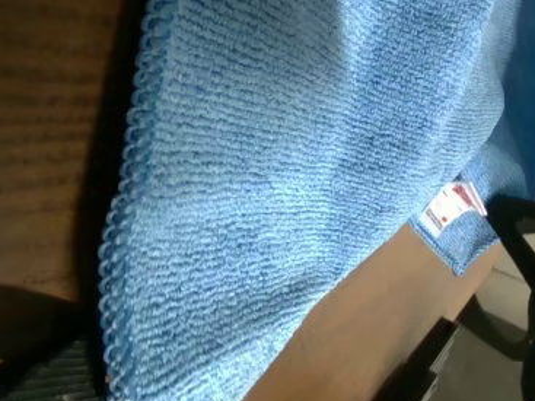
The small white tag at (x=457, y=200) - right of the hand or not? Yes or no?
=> yes
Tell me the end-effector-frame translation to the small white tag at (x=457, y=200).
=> right 3.1 inches, down 1.7 inches and forward 5.7 inches
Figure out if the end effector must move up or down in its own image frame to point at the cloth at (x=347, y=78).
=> up
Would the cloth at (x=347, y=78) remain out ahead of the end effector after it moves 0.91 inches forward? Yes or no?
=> yes
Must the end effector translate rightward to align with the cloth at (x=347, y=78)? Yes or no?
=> yes
